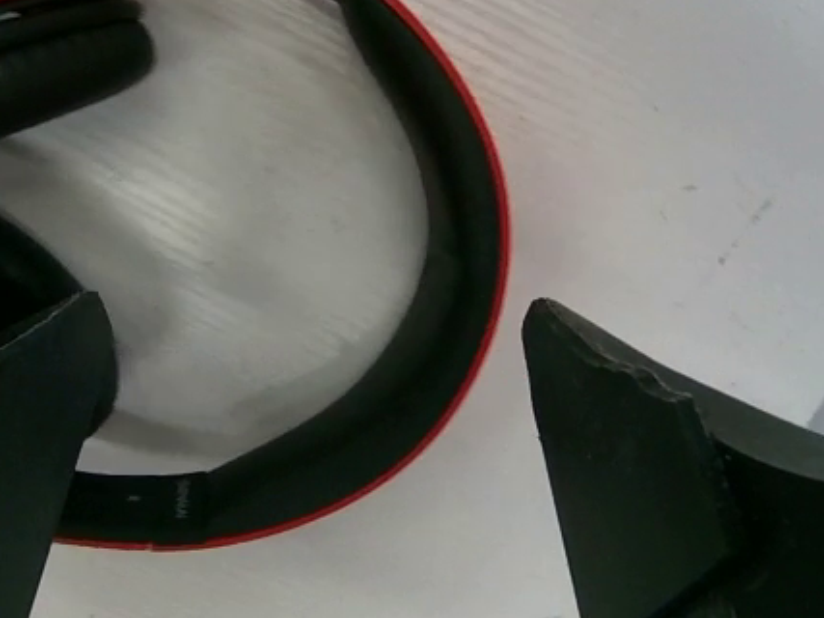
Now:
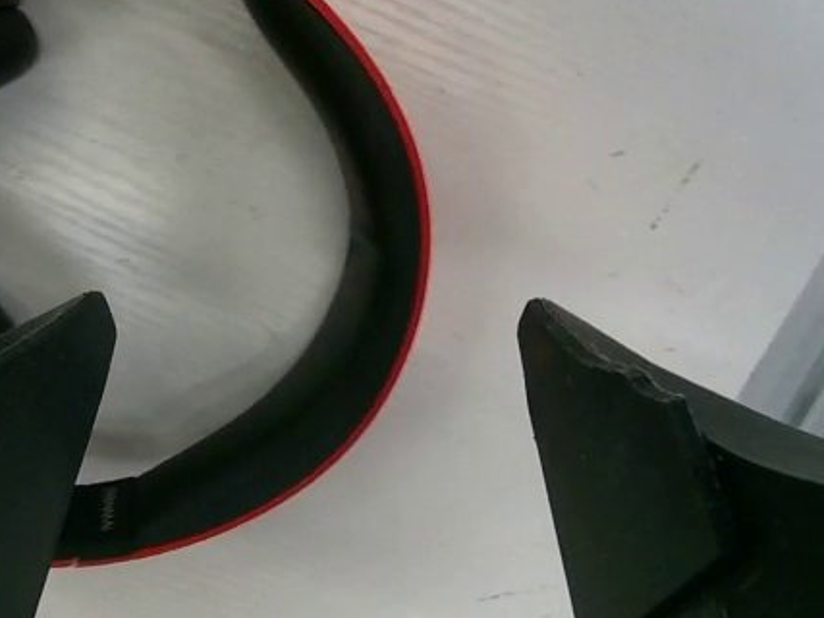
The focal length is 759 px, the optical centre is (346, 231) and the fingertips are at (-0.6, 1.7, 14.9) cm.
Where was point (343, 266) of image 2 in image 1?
[418, 281]
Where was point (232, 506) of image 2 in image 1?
[300, 504]
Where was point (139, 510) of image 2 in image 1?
[214, 501]
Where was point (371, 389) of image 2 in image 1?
[441, 400]
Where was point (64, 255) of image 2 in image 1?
[154, 255]
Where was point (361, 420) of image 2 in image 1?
[431, 429]
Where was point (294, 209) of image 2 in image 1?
[374, 223]
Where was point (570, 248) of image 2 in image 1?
[638, 276]
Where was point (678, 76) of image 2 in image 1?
[753, 115]
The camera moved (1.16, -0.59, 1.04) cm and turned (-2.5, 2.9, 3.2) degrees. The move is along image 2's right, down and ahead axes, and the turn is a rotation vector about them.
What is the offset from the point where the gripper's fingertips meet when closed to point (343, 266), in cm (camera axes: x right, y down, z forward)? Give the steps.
In image 1: (418, 281)
Lens distortion: small
With the camera's turn undone = (418, 281) rotated by (2.5, -2.9, -3.2) degrees = (381, 245)
Parallax in x = 381 - 343 = 38 px
Pixels from centre = 381 - 346 = 35 px
Depth = (focal length × move right - pixels from centre × move ahead) / parallax = (759 × 1.16 - 35 × 1.04) / 38 = (880.44 - 36.4) / 38 = 844.04 / 38 = 22.2 cm
Right of the camera = (x - centre x) × depth / focal length = (343 - 346) × 22.2 / 759 = -0.1 cm
Down from the camera = (y - centre y) × depth / focal length = (266 - 231) × 22.2 / 759 = 1.0 cm
Offset = (right, down, depth) - fingertips = (-0.1, 1.0, 22.2) - (-0.6, 1.7, 14.9) = (0.5, -0.7, 7.3) cm
Between the fingers? no
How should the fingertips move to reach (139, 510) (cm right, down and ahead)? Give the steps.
In image 1: (214, 501)
Lens distortion: small
With the camera's turn undone = (214, 501) rotated by (2.5, -2.9, -3.2) degrees = (191, 475)
Parallax in x = 191 - 139 = 52 px
Pixels from centre = 191 - 346 = -155 px
Depth = (focal length × move right - pixels from centre × move ahead) / parallax = (759 × 1.16 - (-155) × 1.04) / 52 = (880.44 - (-161.2)) / 52 = 1041.64 / 52 = 20.0 cm
Right of the camera = (x - centre x) × depth / focal length = (139 - 346) × 20.0 / 759 = -5.5 cm
Down from the camera = (y - centre y) × depth / focal length = (510 - 231) × 20.0 / 759 = 7.4 cm
Offset = (right, down, depth) - fingertips = (-5.5, 7.4, 20.0) - (-0.6, 1.7, 14.9) = (-4.9, 5.7, 5.1) cm
Between the fingers? no
